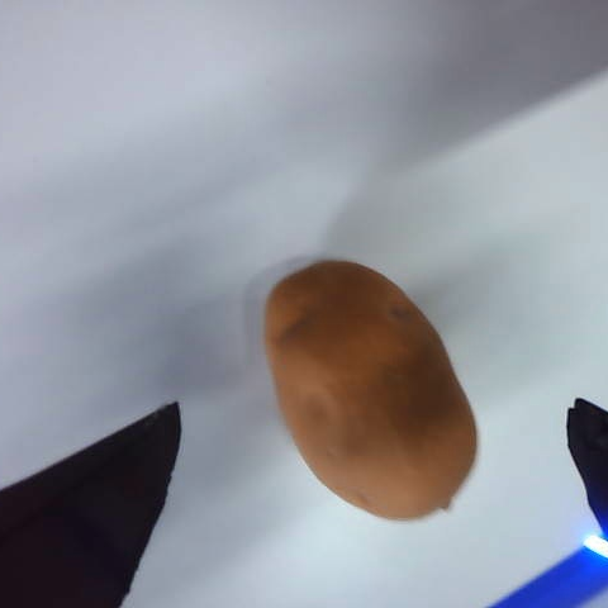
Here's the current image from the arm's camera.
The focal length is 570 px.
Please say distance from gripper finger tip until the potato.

roughly 3.3 cm

